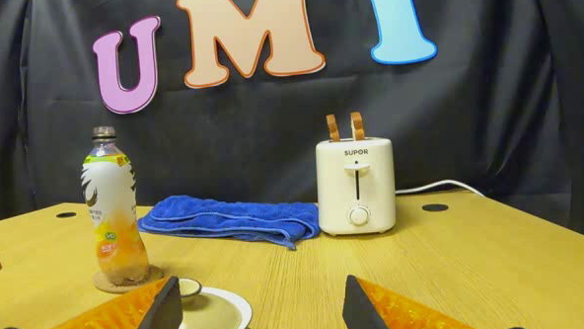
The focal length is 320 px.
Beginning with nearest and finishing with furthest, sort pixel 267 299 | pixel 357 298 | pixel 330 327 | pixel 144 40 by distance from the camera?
pixel 357 298, pixel 330 327, pixel 267 299, pixel 144 40

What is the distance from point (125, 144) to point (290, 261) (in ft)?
2.341

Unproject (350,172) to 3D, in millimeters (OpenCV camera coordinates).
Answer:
(89, 14, 475)

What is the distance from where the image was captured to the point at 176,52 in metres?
0.810

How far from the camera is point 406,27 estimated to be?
68.3 centimetres

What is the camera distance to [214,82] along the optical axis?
2.617 feet

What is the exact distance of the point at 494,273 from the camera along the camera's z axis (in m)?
0.297

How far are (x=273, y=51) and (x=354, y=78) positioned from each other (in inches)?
8.78

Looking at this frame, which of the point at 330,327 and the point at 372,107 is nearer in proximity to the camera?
the point at 330,327

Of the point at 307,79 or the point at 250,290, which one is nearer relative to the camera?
the point at 250,290

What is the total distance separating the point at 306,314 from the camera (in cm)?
27.8

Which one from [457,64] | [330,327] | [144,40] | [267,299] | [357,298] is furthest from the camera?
[144,40]

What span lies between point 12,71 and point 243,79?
3.305 ft

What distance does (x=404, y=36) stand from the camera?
0.688 metres

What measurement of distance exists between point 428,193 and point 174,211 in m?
0.603

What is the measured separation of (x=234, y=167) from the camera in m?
0.828

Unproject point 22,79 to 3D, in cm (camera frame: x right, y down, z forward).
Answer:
(-110.4, -38.0, 90.1)

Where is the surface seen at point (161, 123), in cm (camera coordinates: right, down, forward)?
(-37.3, -12.9, 84.3)

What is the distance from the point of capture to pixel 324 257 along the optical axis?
16.65 inches

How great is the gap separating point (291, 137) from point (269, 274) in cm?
47.9

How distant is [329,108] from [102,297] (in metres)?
0.662

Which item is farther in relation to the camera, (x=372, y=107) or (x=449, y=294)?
(x=372, y=107)

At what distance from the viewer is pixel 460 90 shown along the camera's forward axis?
662 mm
